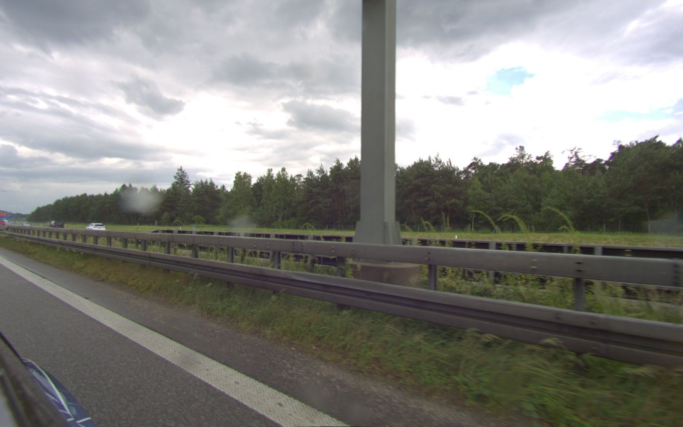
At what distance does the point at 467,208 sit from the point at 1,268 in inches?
1828

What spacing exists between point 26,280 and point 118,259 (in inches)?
89.9

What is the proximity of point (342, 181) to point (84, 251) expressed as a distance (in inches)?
2185

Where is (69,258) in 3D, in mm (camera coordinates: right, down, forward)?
(-8651, 1460, 11501)

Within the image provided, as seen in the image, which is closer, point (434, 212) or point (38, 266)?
point (38, 266)

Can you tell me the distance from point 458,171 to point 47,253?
47.2m

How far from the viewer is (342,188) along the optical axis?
65.3m

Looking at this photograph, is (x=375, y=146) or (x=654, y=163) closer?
(x=375, y=146)

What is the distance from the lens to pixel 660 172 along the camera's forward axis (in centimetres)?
3912

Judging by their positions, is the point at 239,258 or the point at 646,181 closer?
the point at 239,258

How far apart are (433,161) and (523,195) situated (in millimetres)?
13384

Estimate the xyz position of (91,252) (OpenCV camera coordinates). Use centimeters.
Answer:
(-733, 116, 1065)

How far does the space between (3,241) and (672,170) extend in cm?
5850

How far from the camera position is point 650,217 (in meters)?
38.5

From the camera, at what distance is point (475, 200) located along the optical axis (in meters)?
48.5

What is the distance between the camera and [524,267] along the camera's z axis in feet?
10.2

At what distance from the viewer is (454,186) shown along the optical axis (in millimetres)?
50817

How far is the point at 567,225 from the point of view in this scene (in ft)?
16.4

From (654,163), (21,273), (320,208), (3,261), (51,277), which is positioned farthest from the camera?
(320,208)

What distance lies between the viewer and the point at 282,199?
7695 cm

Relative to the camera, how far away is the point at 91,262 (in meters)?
10.4

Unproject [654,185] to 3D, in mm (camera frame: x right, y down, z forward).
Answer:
(33095, -2697, 36958)

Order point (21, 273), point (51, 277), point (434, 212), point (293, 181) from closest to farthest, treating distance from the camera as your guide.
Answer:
point (51, 277), point (21, 273), point (434, 212), point (293, 181)
